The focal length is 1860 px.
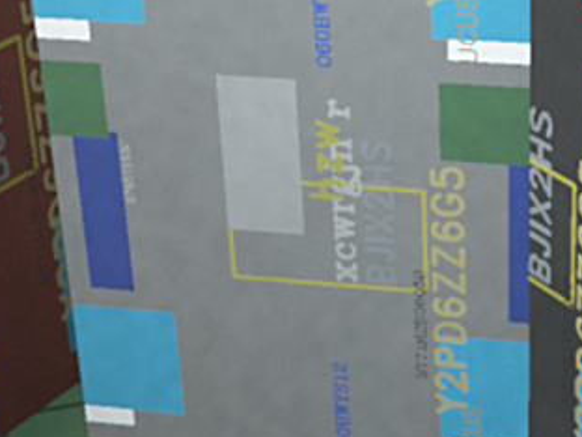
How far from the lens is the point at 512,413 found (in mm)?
472

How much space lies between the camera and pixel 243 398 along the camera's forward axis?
1.615ft

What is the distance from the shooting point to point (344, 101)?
1.464 feet

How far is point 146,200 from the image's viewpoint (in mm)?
473
